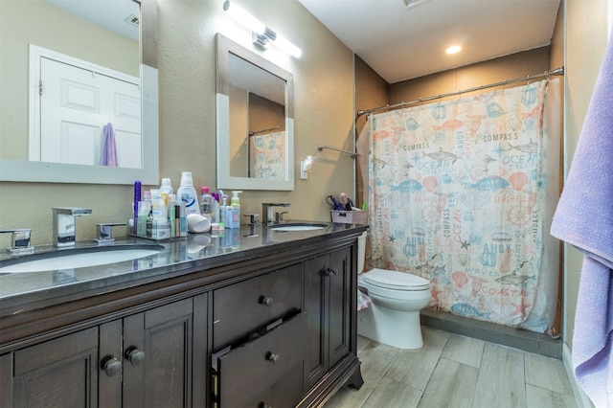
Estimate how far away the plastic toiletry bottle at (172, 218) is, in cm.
104.2
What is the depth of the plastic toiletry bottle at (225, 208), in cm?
131.2
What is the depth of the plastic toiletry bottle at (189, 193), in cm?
118.5
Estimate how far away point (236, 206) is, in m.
1.326
